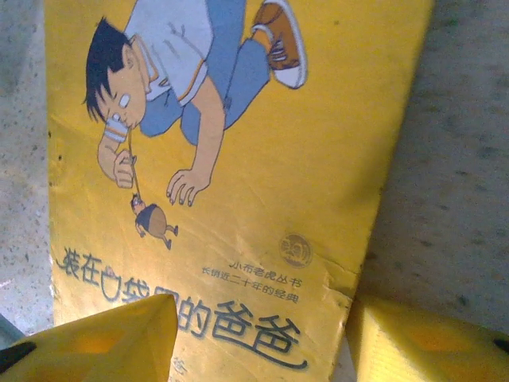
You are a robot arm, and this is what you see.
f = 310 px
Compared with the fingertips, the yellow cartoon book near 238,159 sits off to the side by 0.6cm left.
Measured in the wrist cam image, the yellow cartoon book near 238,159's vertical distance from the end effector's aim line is 4.1cm up.
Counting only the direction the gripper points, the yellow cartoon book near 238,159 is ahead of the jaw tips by 1.8cm.
